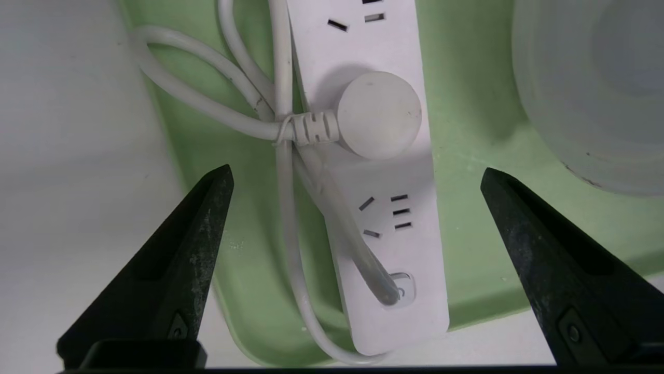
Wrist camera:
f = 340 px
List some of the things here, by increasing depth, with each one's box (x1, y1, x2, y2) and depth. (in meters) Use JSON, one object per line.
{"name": "white power strip", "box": [288, 0, 449, 355], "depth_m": 0.144}
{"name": "green tray", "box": [121, 0, 664, 366], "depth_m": 0.171}

